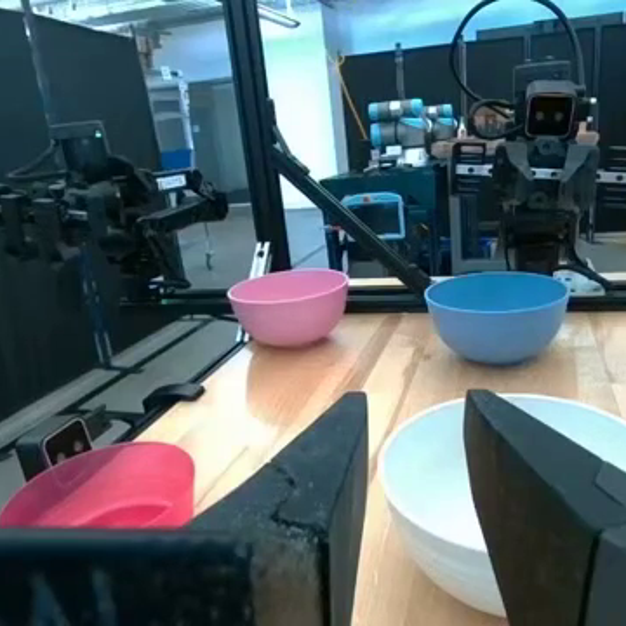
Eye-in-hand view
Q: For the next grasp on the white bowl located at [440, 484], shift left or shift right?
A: right
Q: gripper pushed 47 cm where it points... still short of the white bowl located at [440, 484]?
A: nope
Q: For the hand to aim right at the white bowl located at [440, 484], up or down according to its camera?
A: down
